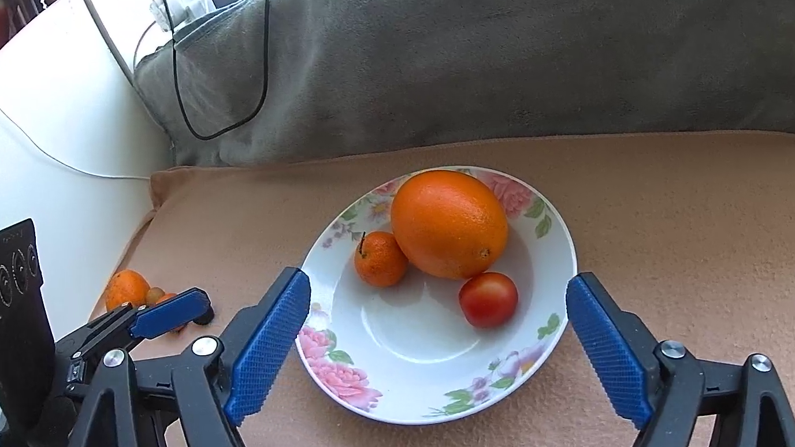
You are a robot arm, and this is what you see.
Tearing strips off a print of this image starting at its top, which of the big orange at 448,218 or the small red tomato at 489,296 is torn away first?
the big orange
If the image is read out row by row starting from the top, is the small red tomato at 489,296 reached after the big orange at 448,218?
yes
